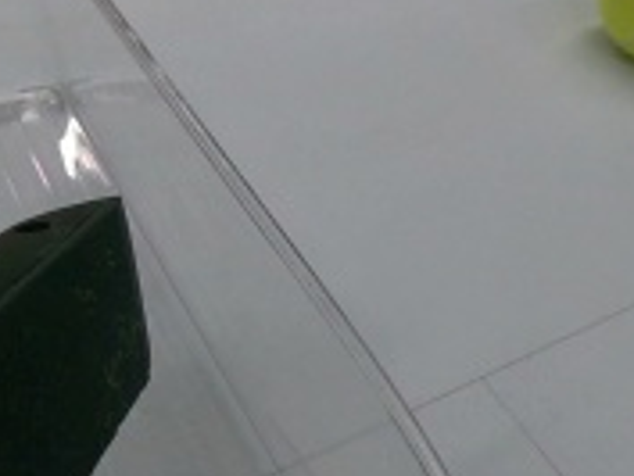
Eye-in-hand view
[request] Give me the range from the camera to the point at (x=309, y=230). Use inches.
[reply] Roughly 10.4 inches.
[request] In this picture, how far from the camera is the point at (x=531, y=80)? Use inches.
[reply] The camera is 13.3 inches from the point at (x=531, y=80).
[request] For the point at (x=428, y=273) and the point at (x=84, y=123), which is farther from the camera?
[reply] The point at (x=84, y=123) is more distant.
